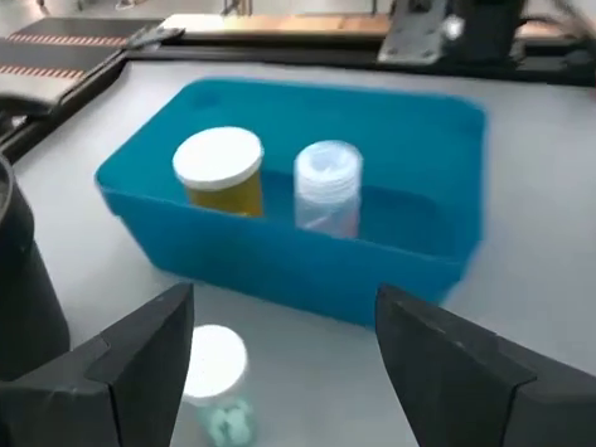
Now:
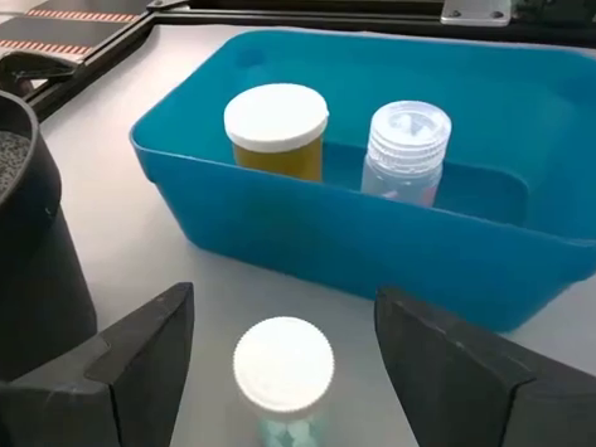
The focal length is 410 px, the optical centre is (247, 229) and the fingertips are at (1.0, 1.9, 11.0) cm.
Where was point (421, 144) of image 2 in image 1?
[336, 179]
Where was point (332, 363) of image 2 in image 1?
[244, 361]
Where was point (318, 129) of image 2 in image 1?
[252, 167]
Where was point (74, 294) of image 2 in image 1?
[50, 314]
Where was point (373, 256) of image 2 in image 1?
[297, 274]
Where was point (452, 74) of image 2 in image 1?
[369, 116]
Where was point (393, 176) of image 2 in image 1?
[317, 206]
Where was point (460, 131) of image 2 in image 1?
[381, 162]
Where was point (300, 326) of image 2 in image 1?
[220, 333]
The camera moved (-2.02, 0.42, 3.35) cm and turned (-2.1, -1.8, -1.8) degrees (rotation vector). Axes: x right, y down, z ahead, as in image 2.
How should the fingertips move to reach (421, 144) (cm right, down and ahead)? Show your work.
In image 1: (336, 179)
Lens distortion: small
With the camera's turn undone = (336, 179) rotated by (2.1, 1.8, 1.8) degrees = (352, 166)
Parallax in x = 352 - 421 = -69 px
Pixels from centre = 352 - 247 = 105 px
Depth = (focal length * move right - pixels from centre * move ahead) / parallax = (410 * (-2.02) - 105 * 3.35) / (-69) = (-828.2 - 351.75) / (-69) = -1179.95 / (-69) = 17.1 cm
Right of the camera = (x - centre x) * depth / focal length = (421 - 247) * 17.1 / 410 = 7.3 cm
Down from the camera = (y - centre y) * depth / focal length = (144 - 229) * 17.1 / 410 = -3.5 cm
From the fingertips = (right, down, depth) - fingertips = (7.3, -3.5, 17.1) - (1.0, 1.9, 11.0) = (6.3, -5.4, 6.1) cm
Between the fingers? no
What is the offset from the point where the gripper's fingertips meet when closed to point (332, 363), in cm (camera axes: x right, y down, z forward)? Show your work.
In image 1: (244, 361)
Lens distortion: small
With the camera's turn undone = (244, 361) rotated by (2.1, 1.8, 1.8) degrees = (253, 345)
Parallax in x = 253 - 332 = -79 px
Pixels from centre = 253 - 247 = 6 px
Depth = (focal length * move right - pixels from centre * move ahead) / parallax = (410 * (-2.02) - 6 * 3.35) / (-79) = (-828.2 - 20.1) / (-79) = -848.3 / (-79) = 10.7 cm
Right of the camera = (x - centre x) * depth / focal length = (332 - 247) * 10.7 / 410 = 2.2 cm
Down from the camera = (y - centre y) * depth / focal length = (363 - 229) * 10.7 / 410 = 3.5 cm
From the fingertips = (right, down, depth) - fingertips = (2.2, 3.5, 10.7) - (1.0, 1.9, 11.0) = (1.2, 1.6, -0.3) cm
Between the fingers? maybe
